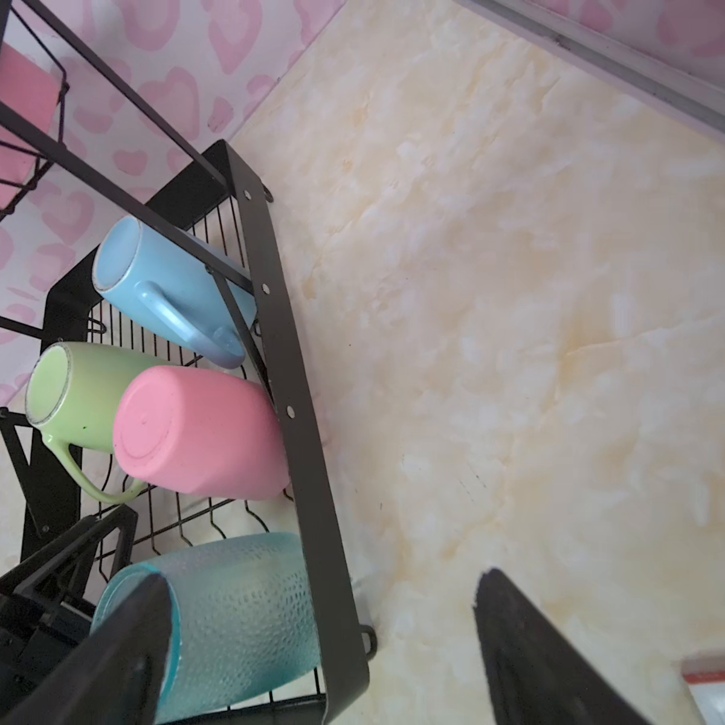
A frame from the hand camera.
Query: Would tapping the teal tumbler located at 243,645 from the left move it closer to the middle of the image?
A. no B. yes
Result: B
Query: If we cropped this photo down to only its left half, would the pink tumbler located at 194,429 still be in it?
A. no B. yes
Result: B
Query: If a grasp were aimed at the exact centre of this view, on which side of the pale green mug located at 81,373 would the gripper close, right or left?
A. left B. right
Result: B
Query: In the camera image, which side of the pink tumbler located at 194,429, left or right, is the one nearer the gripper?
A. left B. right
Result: B
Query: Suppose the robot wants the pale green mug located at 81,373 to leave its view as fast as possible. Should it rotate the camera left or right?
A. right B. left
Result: A
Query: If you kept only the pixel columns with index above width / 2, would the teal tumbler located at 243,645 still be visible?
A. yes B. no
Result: B
